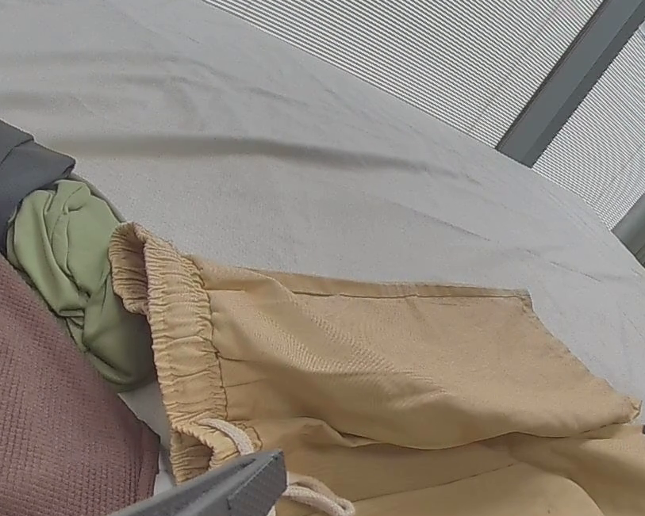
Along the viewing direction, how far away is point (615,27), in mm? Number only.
1014
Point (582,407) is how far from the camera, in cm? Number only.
31
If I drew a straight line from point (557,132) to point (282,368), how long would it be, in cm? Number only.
144
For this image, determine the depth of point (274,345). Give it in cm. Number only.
21
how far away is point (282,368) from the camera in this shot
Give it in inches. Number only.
8
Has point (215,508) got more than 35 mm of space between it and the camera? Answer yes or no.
yes
